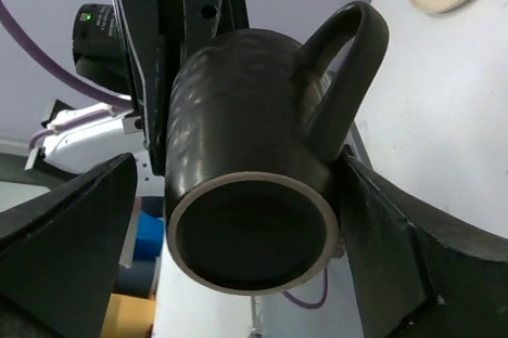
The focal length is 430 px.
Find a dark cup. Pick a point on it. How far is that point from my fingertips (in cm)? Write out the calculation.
Where the fingertips would meet: at (234, 163), depth ≈ 14.9 cm
Dark cup: at (258, 129), depth ≈ 12.4 cm
Forward = object depth - fingertip depth = 12.4 - 14.9 = -2.5 cm
Right of the fingertips ≈ 0.8 cm
Down from the fingertips ≈ -1.3 cm
Distance = sqrt(forward^2 + right^2 + down^2) = sqrt((-2.5)^2 + 0.8^2 + (-1.3)^2) = 2.9 cm
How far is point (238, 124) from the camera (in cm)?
12.7
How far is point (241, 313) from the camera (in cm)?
111.7
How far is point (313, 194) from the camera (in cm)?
11.4
